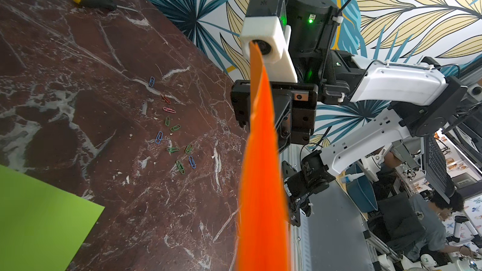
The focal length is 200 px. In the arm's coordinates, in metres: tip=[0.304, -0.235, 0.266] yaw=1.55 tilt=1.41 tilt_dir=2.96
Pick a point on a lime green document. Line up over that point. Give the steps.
Lime green document: at (35, 223)
Spot straight below the gripper: below the picture
Gap right in the picture ≈ -0.106 m
Gap up in the picture ≈ 0.072 m
Picture right, in the arm's axes = (cos(yaw), sin(yaw)) = (cos(1.55), sin(1.55)) = (0.021, 1.000)
Picture up, in the arm's axes = (-sin(yaw), cos(yaw)) = (-1.000, 0.021)
Move = gap right · picture right + gap up · picture up = -0.106 · (0.021, 1.000) + 0.072 · (-1.000, 0.021) = (-0.074, -0.104) m
Target = tip + move = (0.304, -0.235) + (-0.074, -0.104) = (0.230, -0.339) m
Distance to move = √((-0.074)² + (-0.104)²) = 0.128 m
Lined up before moving (within 0.02 m)? 0.128 ≥ 0.02, so no
